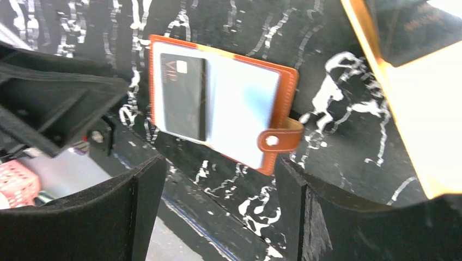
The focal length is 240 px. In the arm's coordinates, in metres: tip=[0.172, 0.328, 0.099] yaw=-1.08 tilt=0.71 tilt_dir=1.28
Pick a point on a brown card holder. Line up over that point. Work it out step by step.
Brown card holder: at (278, 141)
Spot straight below the gripper: (263, 126)
Gap right in the picture ≈ 0.020 m
Gap up in the picture ≈ -0.004 m
Picture right, in the arm's axes = (cos(yaw), sin(yaw)) = (cos(-1.08), sin(-1.08)) = (0.471, -0.882)
Picture up, in the arm's axes = (-sin(yaw), cos(yaw)) = (0.882, 0.471)
Move = gap right × picture right + gap up × picture up = 0.020 × (0.471, -0.882) + (-0.004) × (0.882, 0.471) = (0.006, -0.020) m
Target = tip + move = (0.172, 0.328) + (0.006, -0.020) = (0.178, 0.308) m
Length of the move = √(0.006² + (-0.020)²) = 0.021 m
Already lined up (within 0.02 m)? 0.021 ≥ 0.02, so no
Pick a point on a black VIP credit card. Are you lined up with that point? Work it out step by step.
Black VIP credit card: at (183, 68)
Spot straight below the gripper: (263, 126)
Gap right in the picture ≈ -0.083 m
Gap up in the picture ≈ 0.044 m
Picture right, in the arm's axes = (cos(yaw), sin(yaw)) = (cos(-1.08), sin(-1.08)) = (0.471, -0.882)
Picture up, in the arm's axes = (-sin(yaw), cos(yaw)) = (0.882, 0.471)
Move = gap right × picture right + gap up × picture up = -0.083 × (0.471, -0.882) + 0.044 × (0.882, 0.471) = (0.000, 0.094) m
Target = tip + move = (0.172, 0.328) + (0.000, 0.094) = (0.172, 0.422) m
Length of the move = √(0.000² + 0.094²) = 0.094 m
Lined up (within 0.02 m)? 0.094 ≥ 0.02, so no
